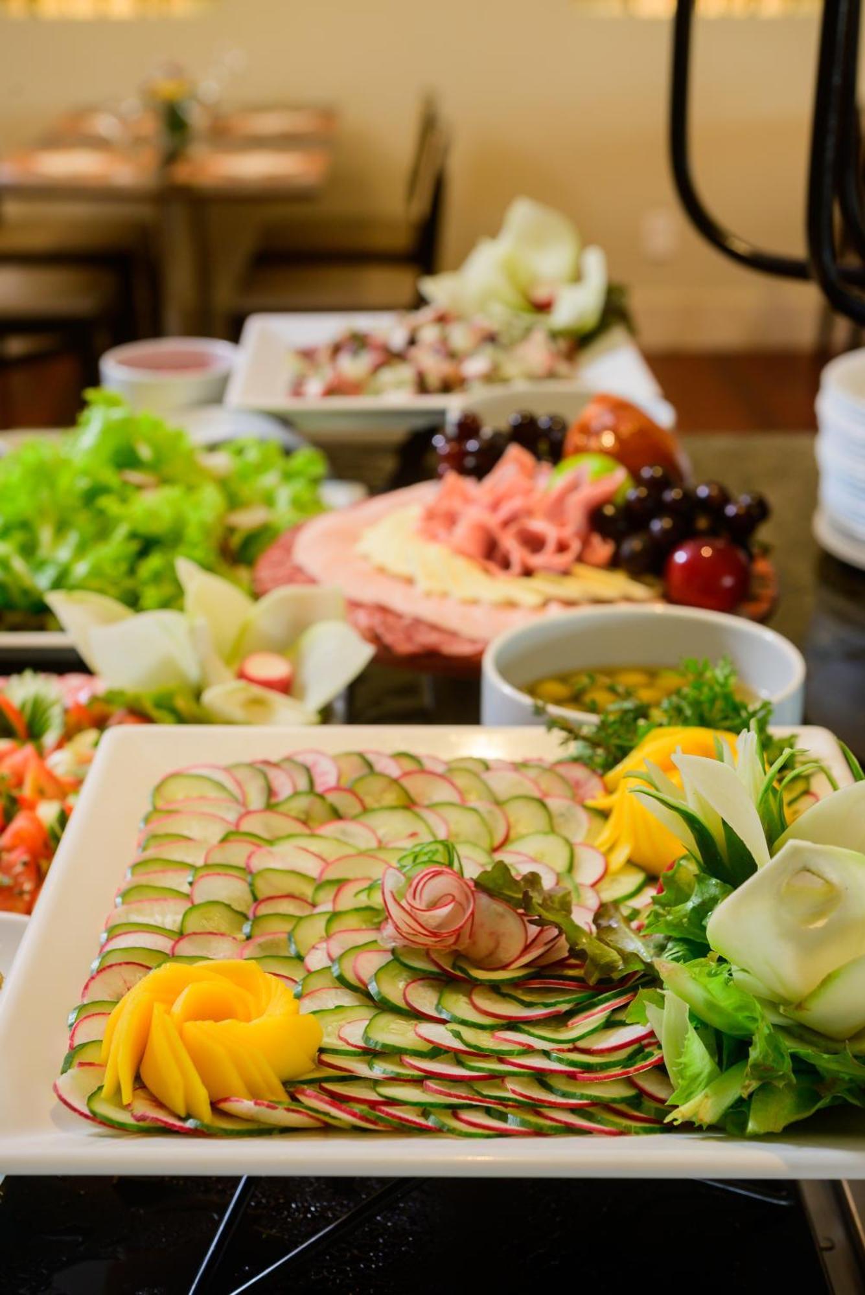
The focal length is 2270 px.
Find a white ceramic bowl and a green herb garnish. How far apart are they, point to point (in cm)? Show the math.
White ceramic bowl: at (636, 650), depth ≈ 122.2 cm
Green herb garnish: at (671, 711), depth ≈ 109.1 cm
Difference in the image plane ≈ 2.9 cm
Depth difference = 122.2 - 109.1 = 13.1 cm
Total distance = √(difference in the image plane² + depth difference²) = √(2.9² + 13.1²) = 13.4 cm
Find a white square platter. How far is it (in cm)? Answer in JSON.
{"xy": [404, 408], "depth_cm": 169.3}
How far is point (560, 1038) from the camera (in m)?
0.887
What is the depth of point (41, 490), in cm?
145.6
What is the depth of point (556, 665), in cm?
121.7
